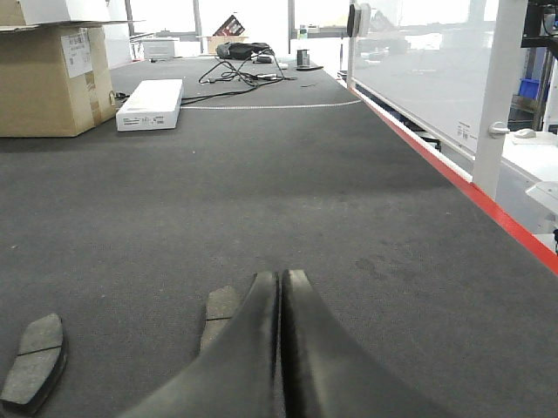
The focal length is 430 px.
- Give the depth of the surface at (159, 232) relative to the camera.
- 56.3 centimetres.
- What distance is the surface at (495, 56) from the camera at?
- 64.4 centimetres.
- Estimate the distance between the camera and the surface at (173, 133).
- 105.5 centimetres.
- Would you say the surface at (413, 137) or the surface at (321, 219) is farther from the camera?
- The surface at (413, 137).
- what depth is the surface at (484, 95) at
- 67.6 centimetres.
- i need the depth for the surface at (485, 200)
- 63.3 centimetres.
